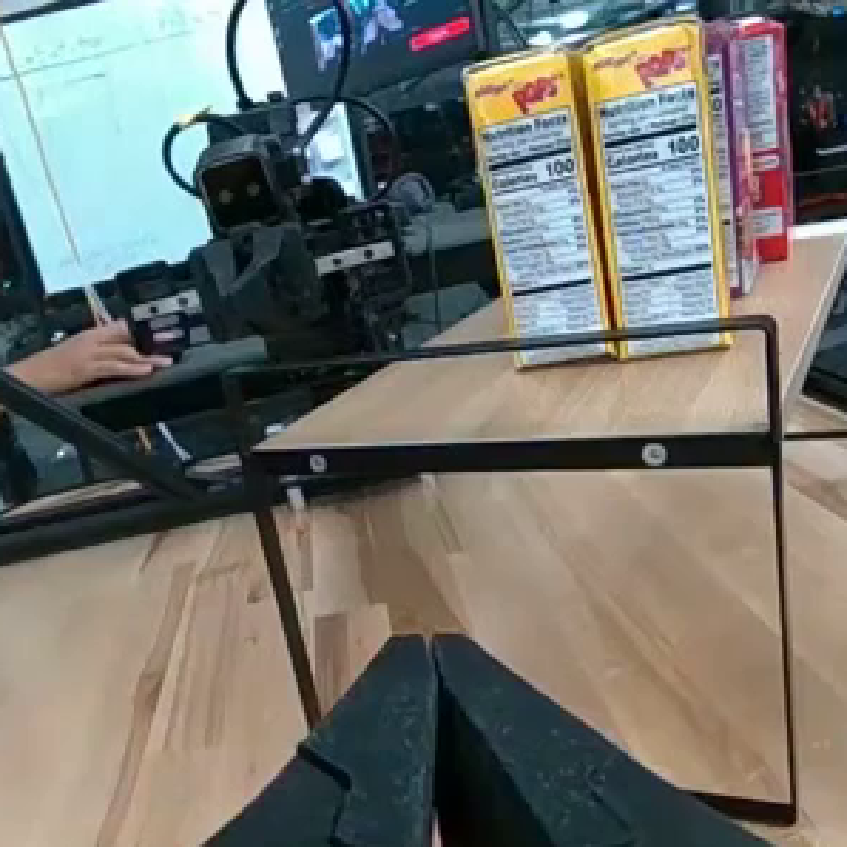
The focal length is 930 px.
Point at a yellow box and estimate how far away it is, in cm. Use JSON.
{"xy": [646, 61], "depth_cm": 33.1}
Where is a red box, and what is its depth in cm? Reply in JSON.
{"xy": [771, 100], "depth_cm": 49.1}
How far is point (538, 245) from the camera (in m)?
0.371
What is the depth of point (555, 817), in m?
0.064
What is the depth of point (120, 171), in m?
3.287
